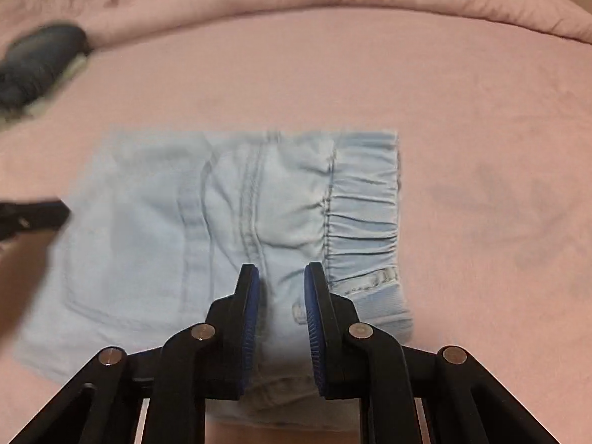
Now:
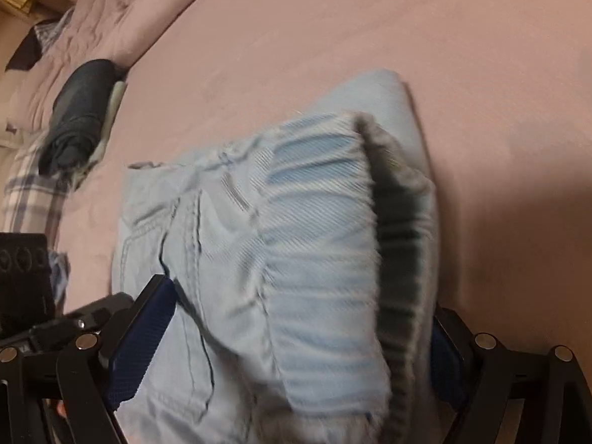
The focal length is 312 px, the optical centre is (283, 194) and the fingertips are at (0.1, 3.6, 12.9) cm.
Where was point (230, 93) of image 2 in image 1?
[227, 114]
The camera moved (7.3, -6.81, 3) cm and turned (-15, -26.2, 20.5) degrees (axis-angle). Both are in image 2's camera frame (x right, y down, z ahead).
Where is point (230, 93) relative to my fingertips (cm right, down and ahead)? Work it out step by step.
Match in image 1: (227, 114)
Lens distortion: small
With the camera's turn undone = (227, 114) rotated by (15, 26.2, -20.5) degrees = (328, 20)
Shift in x = 328 - 230 = 98 px
Pixels from centre = 328 - 283 = 45 px
Depth = (focal length × move right - pixels from centre × move ahead) / shift = (312 × 7.3 - 45 × 3) / 98 = (2277.6 - 135) / 98 = 2142.6 / 98 = 21.9 cm
Right of the camera ≈ -3.9 cm
Down from the camera ≈ -7.4 cm
Offset = (right, down, depth) - fingertips = (-3.9, -7.4, 21.9) - (0.1, 3.6, 12.9) = (-4.0, -11.0, 9.0) cm
Is that point where the fingertips would close? no
